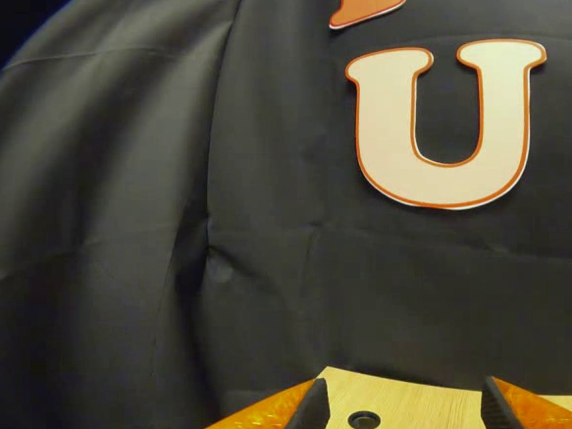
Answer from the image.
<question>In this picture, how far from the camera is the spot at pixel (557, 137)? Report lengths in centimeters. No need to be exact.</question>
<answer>30 centimeters</answer>
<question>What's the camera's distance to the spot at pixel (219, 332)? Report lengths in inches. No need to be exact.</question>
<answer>25 inches</answer>
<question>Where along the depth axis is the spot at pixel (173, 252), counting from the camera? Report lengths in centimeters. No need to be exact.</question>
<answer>57 centimeters</answer>
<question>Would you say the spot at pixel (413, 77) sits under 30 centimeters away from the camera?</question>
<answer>No</answer>
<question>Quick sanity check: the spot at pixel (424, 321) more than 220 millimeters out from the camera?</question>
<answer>Yes</answer>
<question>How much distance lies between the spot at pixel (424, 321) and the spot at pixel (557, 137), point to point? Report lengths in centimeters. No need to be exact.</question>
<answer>41 centimeters</answer>
